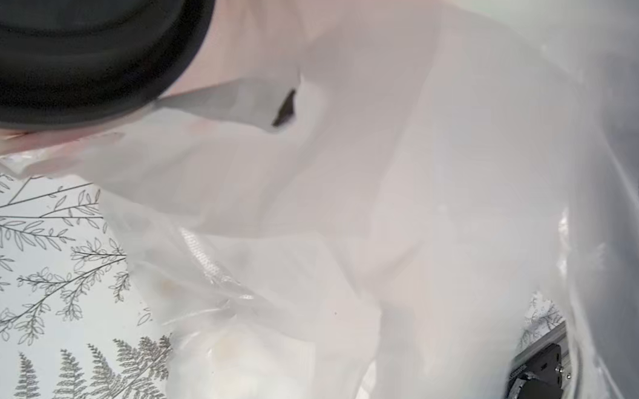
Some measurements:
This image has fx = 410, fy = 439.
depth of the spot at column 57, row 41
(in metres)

about 0.092 metres

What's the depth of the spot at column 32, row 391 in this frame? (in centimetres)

about 24.5 centimetres

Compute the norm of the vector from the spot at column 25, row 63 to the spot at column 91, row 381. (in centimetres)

about 22.6 centimetres

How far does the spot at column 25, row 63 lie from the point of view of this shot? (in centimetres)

about 9.0 centimetres

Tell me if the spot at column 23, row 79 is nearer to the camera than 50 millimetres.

no

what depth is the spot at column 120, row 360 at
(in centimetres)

about 26.5 centimetres

